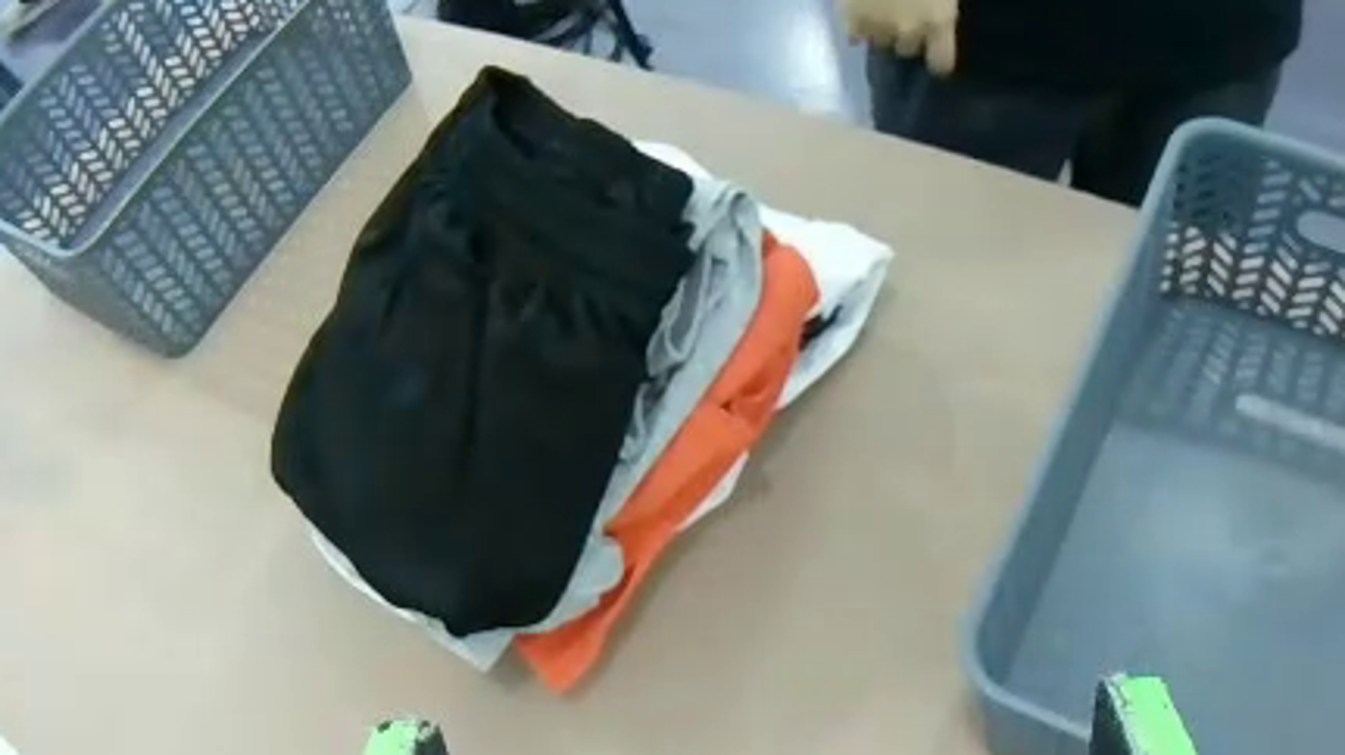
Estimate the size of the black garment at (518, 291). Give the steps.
Actual size ≈ 22.5 cm
Edges: (377, 592), (597, 126)
Apparent size = √((597 − 377)² + (592 − 126)²) = 515 px
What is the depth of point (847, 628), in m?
0.537
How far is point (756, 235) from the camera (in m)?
0.498
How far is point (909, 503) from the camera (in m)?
0.566
